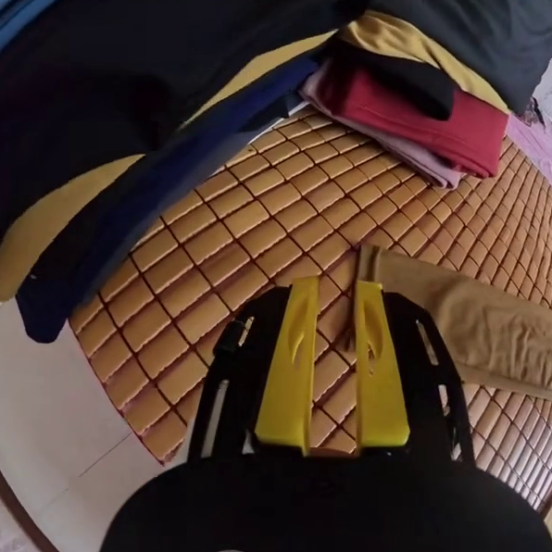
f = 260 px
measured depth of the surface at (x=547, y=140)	50 centimetres
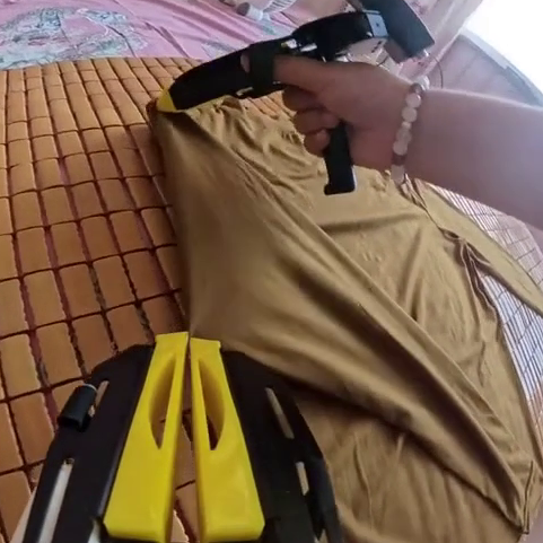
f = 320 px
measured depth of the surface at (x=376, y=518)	17 centimetres
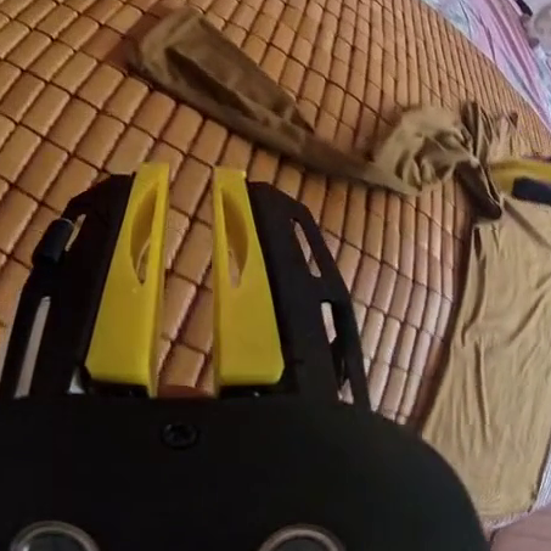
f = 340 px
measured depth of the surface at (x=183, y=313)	22 centimetres
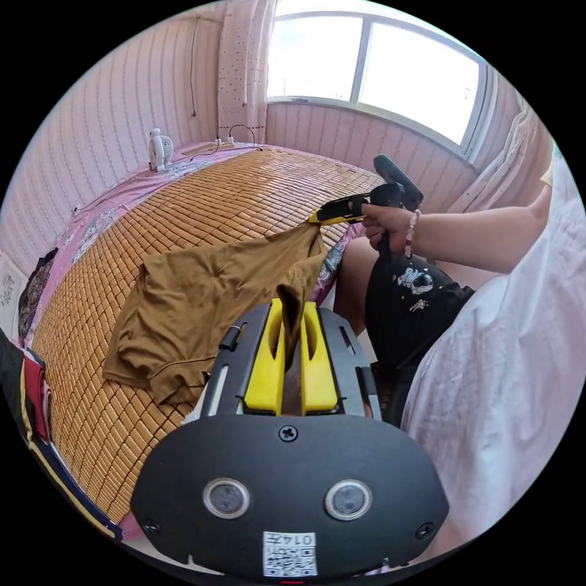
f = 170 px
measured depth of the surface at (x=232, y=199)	49 centimetres
